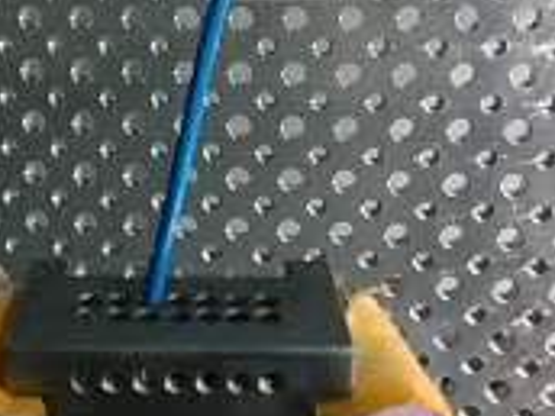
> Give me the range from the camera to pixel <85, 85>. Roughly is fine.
0.36m
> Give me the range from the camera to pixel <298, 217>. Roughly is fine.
0.37m
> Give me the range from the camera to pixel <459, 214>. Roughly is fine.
0.37m
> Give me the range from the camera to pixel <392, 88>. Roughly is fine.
0.36m
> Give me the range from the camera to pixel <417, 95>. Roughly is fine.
0.36m
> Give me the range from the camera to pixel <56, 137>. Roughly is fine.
0.37m
